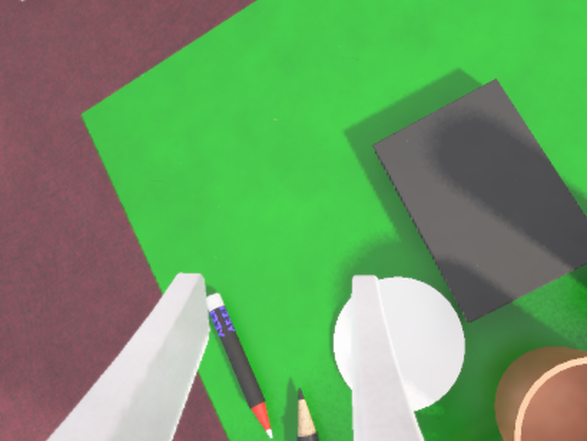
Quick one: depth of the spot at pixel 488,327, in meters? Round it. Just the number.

0.34

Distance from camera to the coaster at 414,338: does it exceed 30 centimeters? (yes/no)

Yes

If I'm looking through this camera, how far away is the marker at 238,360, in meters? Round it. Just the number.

0.38

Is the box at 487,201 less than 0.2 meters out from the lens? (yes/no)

No

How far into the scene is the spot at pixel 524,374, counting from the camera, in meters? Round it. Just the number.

0.28

